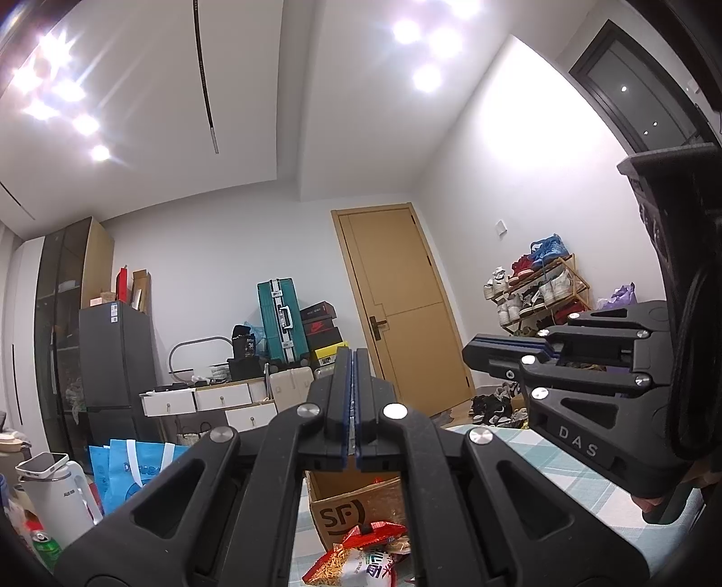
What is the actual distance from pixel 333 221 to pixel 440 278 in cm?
185.8

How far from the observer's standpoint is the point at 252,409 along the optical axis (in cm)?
236.5

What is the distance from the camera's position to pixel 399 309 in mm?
3842

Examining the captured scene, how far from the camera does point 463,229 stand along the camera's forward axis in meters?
3.652

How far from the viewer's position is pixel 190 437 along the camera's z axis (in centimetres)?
215.9

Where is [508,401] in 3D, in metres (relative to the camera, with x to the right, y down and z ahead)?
(1.741, 1.280, 2.570)

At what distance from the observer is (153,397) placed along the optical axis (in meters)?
2.116

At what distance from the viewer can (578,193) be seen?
1.937 m

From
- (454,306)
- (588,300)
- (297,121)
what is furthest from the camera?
(454,306)

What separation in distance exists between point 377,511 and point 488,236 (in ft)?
11.442

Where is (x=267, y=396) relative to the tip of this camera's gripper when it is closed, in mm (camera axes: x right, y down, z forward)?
(-854, 1060, 2410)

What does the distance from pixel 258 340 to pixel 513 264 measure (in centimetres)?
295.4

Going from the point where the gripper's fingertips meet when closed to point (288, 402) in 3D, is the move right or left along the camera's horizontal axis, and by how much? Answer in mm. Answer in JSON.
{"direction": "left", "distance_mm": 628}

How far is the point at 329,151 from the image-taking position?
10.927ft

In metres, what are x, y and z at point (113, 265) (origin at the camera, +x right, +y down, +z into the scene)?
(-3.583, -0.321, 3.009)

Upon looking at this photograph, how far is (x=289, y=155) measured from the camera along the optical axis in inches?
138.05

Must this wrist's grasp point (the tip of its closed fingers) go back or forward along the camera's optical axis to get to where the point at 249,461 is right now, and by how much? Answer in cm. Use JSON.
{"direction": "back", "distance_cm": 6.6}

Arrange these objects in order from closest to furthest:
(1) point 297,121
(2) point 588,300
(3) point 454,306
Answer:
(2) point 588,300
(1) point 297,121
(3) point 454,306

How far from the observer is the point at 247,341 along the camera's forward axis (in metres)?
2.777

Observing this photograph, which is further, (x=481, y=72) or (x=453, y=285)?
(x=453, y=285)

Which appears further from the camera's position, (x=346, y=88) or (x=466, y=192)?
(x=466, y=192)

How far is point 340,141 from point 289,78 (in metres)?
1.079

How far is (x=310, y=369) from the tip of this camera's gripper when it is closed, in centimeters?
275.8

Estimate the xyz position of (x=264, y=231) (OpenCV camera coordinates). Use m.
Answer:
(-1.231, -0.779, 3.704)

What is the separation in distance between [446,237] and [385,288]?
1245 mm

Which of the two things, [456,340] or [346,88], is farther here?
[456,340]

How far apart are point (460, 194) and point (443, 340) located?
210.3 centimetres
